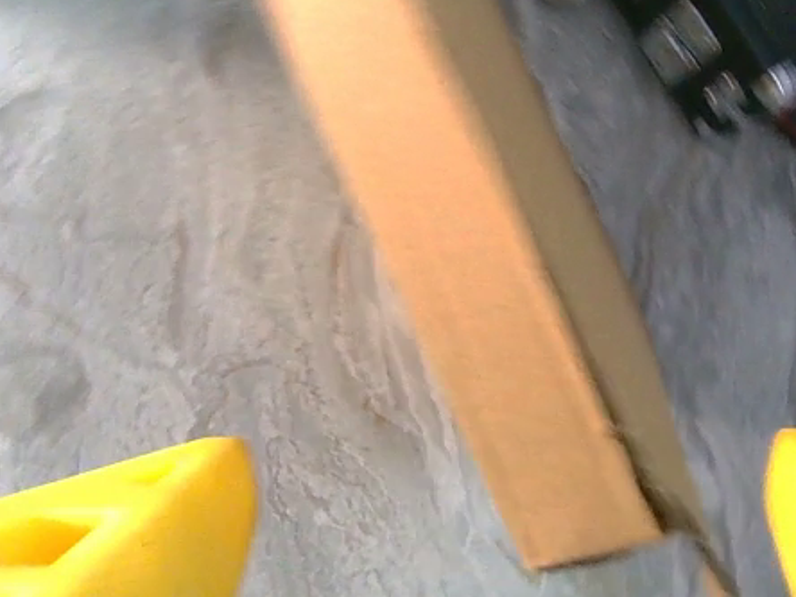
How far the fingers are from the cardboard @ (416, 85)? (Unit: inches) Digits only. 3.3
